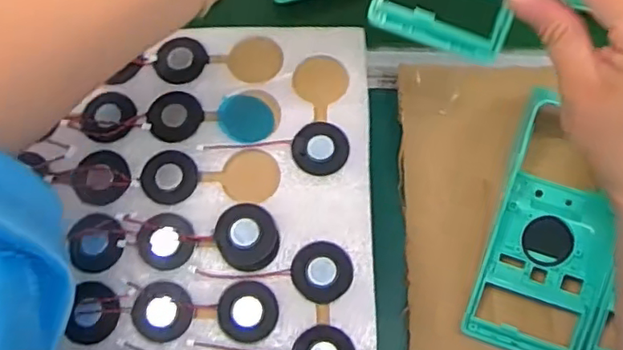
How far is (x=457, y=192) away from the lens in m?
0.461

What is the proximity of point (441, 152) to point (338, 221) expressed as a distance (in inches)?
6.08

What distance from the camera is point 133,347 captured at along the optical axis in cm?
33.2

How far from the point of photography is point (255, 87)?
381 mm

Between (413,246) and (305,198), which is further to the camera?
(413,246)

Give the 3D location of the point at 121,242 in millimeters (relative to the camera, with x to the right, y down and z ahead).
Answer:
(-110, 39, 349)

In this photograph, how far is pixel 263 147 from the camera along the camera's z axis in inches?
14.44

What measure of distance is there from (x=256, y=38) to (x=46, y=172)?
0.506 feet

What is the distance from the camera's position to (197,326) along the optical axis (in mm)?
336

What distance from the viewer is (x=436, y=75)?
1.590ft

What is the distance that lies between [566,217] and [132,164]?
30.2 cm

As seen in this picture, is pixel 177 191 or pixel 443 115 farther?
pixel 443 115

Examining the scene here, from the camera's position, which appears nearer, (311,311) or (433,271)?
(311,311)

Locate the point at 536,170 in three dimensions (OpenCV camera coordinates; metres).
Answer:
(0.174, -0.003, 0.465)

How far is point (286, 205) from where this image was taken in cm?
35.3

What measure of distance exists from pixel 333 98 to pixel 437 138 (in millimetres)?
130

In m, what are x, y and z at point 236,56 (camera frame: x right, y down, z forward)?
(-0.048, -0.076, 0.389)

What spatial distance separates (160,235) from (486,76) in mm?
285

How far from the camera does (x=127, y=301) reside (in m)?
0.341

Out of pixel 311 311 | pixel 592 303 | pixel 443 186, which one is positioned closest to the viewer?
pixel 311 311

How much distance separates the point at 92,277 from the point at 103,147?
0.262ft

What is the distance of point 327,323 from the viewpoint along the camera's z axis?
1.102 feet

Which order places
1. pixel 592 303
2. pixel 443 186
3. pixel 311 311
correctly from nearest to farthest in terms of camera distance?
pixel 311 311 → pixel 592 303 → pixel 443 186
